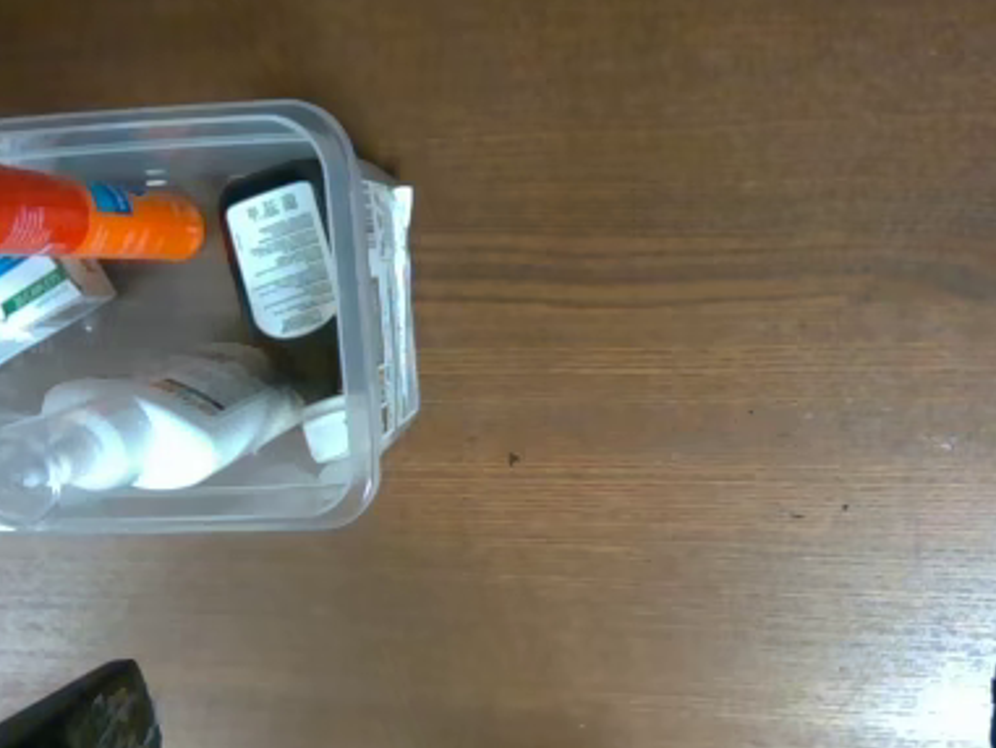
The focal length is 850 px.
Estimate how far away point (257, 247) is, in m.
0.315
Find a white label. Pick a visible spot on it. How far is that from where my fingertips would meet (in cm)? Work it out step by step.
Where the fingertips would meet: at (536, 709), depth ≈ 9.5 cm
White label: at (275, 226), depth ≈ 31.5 cm
Ahead = object depth − fingertip depth = 31.5 − 9.5 = 22.0 cm
Right of the fingertips ≈ -9.7 cm
Down from the fingertips ≈ -9.8 cm
Distance = √(ahead² + right² + down²) = √(22.0² + (-9.7)² + (-9.8)²) = 26.0 cm
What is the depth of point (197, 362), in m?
0.335
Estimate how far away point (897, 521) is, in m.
0.345
